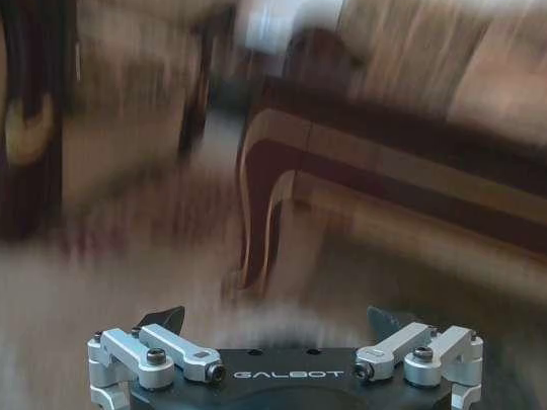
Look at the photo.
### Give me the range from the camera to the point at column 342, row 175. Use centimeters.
It's about 63.8 cm away.

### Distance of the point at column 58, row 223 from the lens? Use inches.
Approximately 35.4 in.

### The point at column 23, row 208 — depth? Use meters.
Around 0.776 m.

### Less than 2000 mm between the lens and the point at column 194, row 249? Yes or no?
Yes.

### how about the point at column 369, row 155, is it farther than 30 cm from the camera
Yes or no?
Yes.

